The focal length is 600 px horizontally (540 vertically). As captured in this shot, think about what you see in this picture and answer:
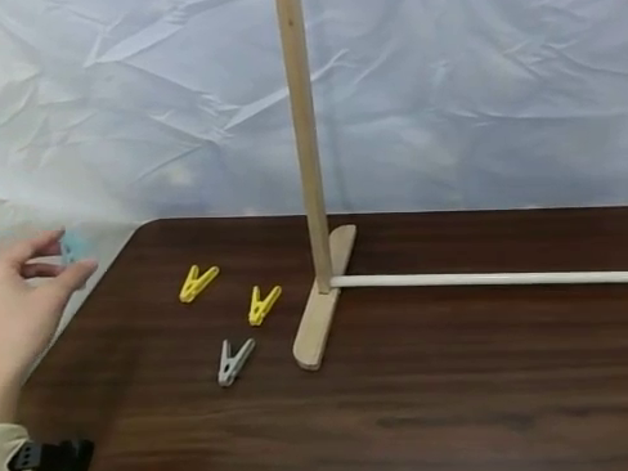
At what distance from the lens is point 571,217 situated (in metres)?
0.753

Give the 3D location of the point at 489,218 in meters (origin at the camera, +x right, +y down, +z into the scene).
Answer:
(0.230, -0.022, 0.773)

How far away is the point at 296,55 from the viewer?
0.483 metres

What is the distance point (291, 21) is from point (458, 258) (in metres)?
0.375

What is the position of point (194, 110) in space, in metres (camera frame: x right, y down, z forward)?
(-0.127, -0.152, 0.689)

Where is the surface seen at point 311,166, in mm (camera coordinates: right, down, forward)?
(-2, -72, 578)

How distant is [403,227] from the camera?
786 mm

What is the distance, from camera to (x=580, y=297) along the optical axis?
0.620m

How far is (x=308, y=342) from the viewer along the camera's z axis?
25.55 inches

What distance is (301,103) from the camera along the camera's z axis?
1.707 ft

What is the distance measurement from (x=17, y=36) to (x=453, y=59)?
1.384 ft

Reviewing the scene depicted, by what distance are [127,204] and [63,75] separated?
0.760ft

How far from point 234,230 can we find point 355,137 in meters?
0.307

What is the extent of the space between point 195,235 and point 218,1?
403 mm

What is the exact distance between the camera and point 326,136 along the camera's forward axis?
670 millimetres

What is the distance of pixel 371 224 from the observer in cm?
80.4

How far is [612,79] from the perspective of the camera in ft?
1.774
